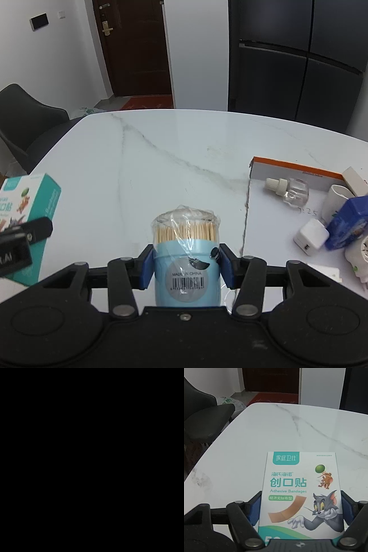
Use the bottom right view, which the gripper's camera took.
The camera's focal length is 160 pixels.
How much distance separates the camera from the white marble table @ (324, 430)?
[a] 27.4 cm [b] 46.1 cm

b

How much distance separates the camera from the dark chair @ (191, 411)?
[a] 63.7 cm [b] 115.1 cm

b

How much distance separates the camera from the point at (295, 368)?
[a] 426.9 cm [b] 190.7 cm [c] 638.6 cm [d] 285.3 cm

b

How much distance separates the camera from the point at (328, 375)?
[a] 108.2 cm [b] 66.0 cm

a

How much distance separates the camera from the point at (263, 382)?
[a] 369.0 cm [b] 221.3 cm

b

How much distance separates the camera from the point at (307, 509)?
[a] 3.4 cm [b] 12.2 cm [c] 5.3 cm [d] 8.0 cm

b

